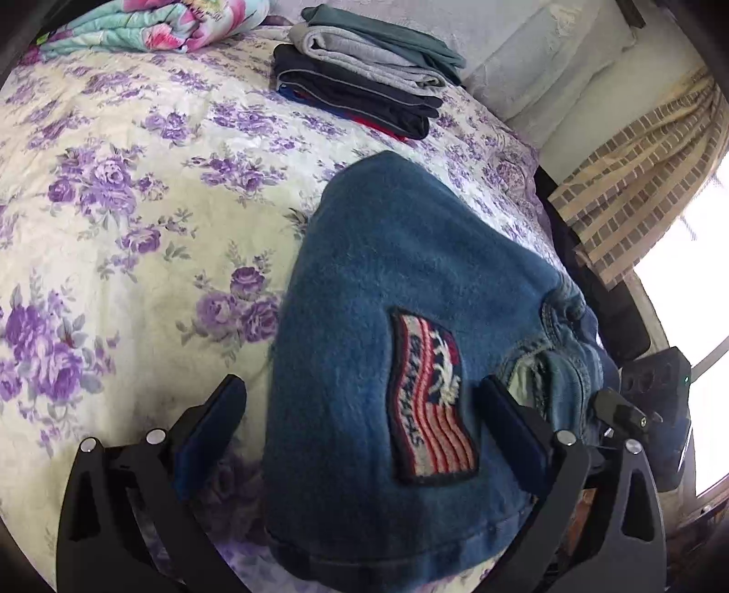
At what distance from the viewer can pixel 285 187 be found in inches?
7.06

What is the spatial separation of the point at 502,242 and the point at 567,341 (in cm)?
7.5

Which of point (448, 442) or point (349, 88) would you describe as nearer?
point (448, 442)

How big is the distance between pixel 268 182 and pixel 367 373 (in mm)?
151

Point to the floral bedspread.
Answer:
(119, 237)

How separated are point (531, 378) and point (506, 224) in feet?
1.543

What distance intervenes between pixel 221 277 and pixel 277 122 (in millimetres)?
198

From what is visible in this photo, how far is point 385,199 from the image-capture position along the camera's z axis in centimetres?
11.1

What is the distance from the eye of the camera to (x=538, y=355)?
0.403ft

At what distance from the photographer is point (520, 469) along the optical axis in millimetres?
65

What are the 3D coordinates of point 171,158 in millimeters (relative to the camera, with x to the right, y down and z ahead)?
(-122, -91, 133)

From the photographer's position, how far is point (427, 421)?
0.269ft

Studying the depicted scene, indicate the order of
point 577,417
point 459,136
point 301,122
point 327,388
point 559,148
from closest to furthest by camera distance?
1. point 327,388
2. point 577,417
3. point 301,122
4. point 459,136
5. point 559,148

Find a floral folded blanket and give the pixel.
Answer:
[151, 27]

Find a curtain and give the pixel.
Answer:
(638,182)

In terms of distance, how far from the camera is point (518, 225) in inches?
21.69

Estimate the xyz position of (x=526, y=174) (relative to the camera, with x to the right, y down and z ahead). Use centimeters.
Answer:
(53.4, -40.5, 72.1)

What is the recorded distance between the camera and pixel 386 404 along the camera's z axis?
0.079 metres

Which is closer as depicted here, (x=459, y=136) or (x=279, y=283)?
(x=279, y=283)

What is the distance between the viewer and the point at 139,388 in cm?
7.4
